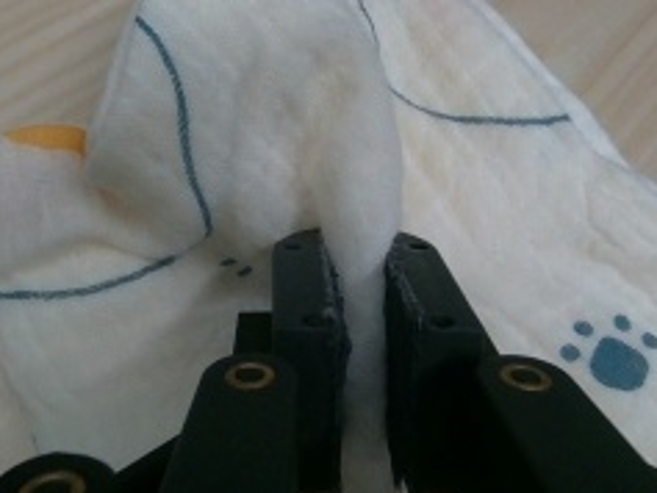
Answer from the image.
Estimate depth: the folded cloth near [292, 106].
94 millimetres
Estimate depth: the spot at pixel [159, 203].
88 millimetres
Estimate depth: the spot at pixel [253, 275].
91 millimetres
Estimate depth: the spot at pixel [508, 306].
96 millimetres
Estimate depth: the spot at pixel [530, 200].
101 millimetres
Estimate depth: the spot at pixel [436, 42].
120 millimetres
